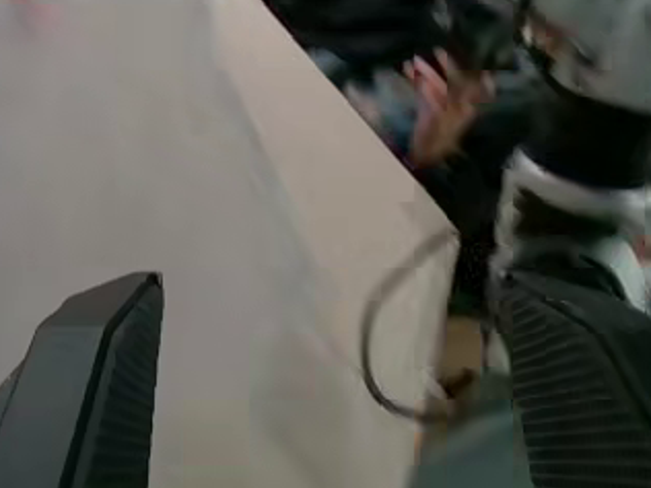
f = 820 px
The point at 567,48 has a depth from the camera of 32.6 cm.
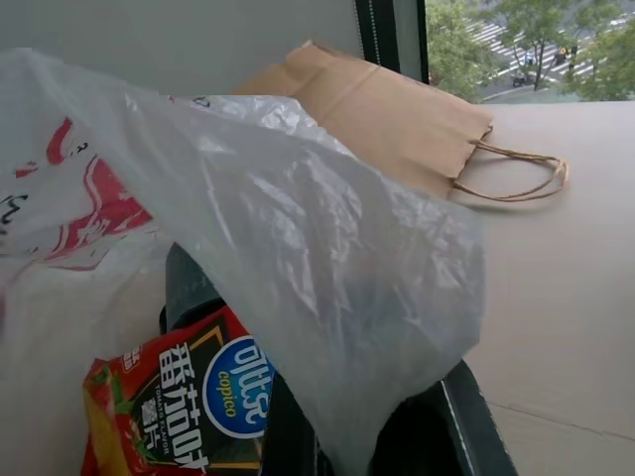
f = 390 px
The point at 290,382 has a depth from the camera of 6.2 cm.
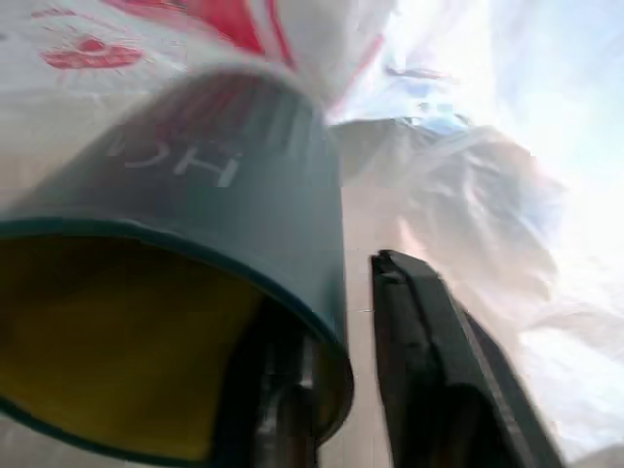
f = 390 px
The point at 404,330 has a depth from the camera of 6.6 cm.
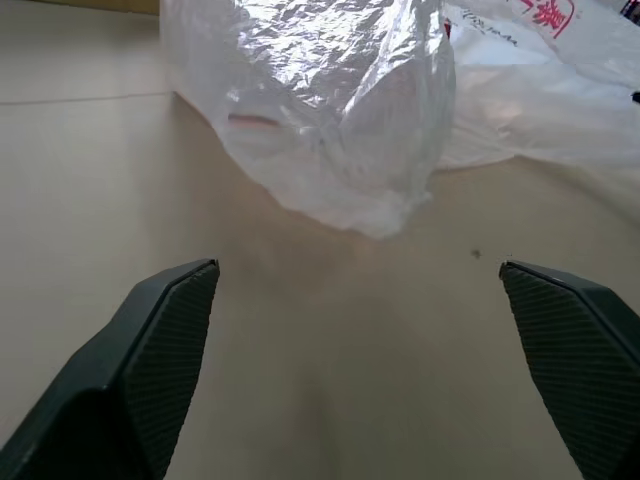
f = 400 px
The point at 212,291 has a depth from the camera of 9.5 cm.
